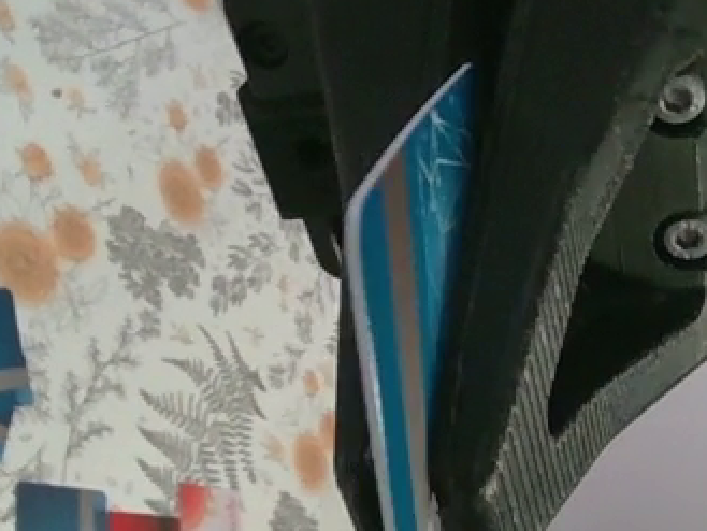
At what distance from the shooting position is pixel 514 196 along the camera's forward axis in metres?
0.094

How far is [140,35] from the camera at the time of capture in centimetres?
59.1

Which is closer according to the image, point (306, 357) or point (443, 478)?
point (443, 478)

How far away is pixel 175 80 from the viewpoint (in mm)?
612

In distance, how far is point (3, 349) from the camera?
42.3 cm

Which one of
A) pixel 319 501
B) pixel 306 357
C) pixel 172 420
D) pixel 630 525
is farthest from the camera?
pixel 630 525

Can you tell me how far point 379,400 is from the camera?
0.076 metres

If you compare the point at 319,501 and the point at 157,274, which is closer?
the point at 157,274

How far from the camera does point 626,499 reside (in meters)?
0.827

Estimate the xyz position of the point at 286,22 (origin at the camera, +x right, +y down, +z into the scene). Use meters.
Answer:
(-0.010, -0.036, 0.142)

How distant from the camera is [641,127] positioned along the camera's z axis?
0.101 metres

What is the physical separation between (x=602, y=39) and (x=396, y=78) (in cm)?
2.4

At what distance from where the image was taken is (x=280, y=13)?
0.141 m

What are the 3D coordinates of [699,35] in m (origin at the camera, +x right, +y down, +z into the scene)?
(0.041, -0.027, 0.109)

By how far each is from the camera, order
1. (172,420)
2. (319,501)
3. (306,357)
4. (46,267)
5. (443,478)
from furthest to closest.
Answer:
1. (306,357)
2. (319,501)
3. (172,420)
4. (46,267)
5. (443,478)

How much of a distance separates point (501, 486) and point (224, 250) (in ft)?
1.743

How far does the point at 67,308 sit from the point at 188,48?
24.0 cm

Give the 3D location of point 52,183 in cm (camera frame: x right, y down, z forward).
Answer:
(-15.1, -4.1, 48.3)

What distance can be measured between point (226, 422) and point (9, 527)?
0.173 m

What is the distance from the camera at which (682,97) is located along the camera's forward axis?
11.8 centimetres

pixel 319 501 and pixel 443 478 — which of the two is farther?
pixel 319 501

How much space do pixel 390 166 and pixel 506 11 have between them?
0.053 metres

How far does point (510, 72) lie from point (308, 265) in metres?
0.596
